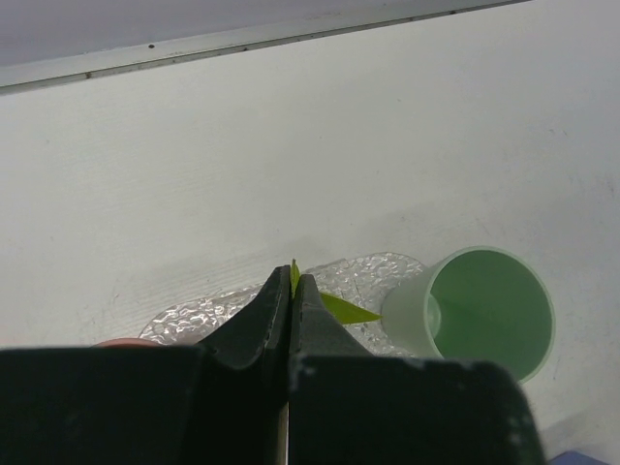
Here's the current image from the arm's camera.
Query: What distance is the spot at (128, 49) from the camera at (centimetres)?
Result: 39.8 cm.
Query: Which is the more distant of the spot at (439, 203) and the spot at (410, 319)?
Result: The spot at (439, 203).
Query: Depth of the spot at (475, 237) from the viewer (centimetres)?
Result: 38.8 cm.
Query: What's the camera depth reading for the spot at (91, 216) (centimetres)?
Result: 34.3 cm.
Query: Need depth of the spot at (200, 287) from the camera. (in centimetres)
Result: 34.2 cm.
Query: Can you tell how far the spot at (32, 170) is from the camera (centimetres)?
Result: 34.4 cm.
